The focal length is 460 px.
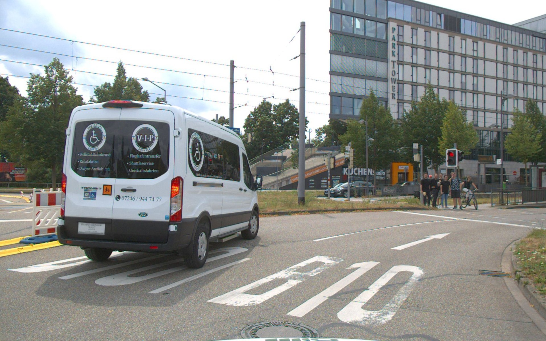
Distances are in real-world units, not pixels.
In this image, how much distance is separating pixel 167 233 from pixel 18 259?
3631 millimetres

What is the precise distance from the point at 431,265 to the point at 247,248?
3.83 metres

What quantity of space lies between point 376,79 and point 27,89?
4740 centimetres

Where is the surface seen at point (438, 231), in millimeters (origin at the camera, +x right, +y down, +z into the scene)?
(4907, 1860, 13992)

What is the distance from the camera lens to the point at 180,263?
23.5 feet

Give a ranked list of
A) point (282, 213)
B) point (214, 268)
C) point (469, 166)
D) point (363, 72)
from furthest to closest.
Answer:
point (469, 166), point (363, 72), point (282, 213), point (214, 268)

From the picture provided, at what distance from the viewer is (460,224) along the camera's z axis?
16466 mm

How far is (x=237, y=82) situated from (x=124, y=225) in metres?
23.6

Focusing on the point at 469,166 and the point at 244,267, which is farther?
the point at 469,166

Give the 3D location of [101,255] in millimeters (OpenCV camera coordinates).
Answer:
(-2927, 1388, 7613)

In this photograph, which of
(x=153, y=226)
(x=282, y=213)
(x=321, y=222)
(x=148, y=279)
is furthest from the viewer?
(x=282, y=213)

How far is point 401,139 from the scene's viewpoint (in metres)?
53.8

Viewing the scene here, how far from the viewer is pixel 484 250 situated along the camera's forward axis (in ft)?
34.7

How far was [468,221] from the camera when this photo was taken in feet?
57.5

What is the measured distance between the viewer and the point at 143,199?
21.1 ft

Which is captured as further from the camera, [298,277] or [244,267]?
[244,267]

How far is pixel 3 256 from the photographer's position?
28.4 feet

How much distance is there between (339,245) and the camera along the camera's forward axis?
1080 cm

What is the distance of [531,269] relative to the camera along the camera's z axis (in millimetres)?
7309

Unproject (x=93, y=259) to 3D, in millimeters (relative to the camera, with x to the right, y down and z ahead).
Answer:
(-2960, 1406, 7369)

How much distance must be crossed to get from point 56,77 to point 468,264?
4976 cm

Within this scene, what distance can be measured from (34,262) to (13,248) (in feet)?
5.88

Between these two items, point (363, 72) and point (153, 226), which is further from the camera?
point (363, 72)
